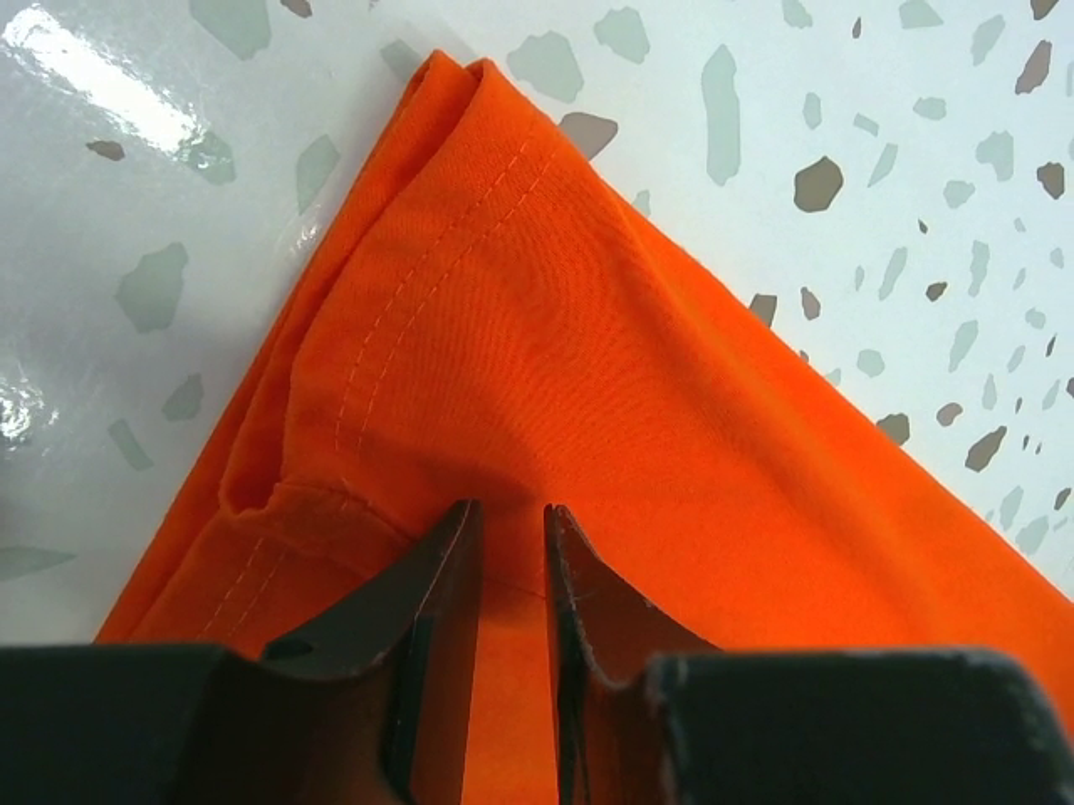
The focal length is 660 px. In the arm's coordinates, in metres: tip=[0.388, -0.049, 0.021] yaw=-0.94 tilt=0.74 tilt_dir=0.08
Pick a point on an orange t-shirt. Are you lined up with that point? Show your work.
Orange t-shirt: at (494, 336)
Where the gripper would land if lowered straight down: (494, 500)
Error right in the image: about -0.001 m
Error up in the image: about 0.041 m
Image right, in the arm's axes = (cos(yaw), sin(yaw)) = (cos(-0.94), sin(-0.94)) = (0.590, -0.808)
Image up, in the arm's axes = (-sin(yaw), cos(yaw)) = (0.808, 0.590)
Move = error right * image right + error up * image up = -0.001 * (0.590, -0.808) + 0.041 * (0.808, 0.590) = (0.033, 0.025) m
Target = tip + move = (0.388, -0.049) + (0.033, 0.025) = (0.421, -0.024) m
Length of the move = sqrt(0.033^2 + 0.025^2) = 0.041 m
Lined up (within 0.02 m)? 0.041 >= 0.02, so no
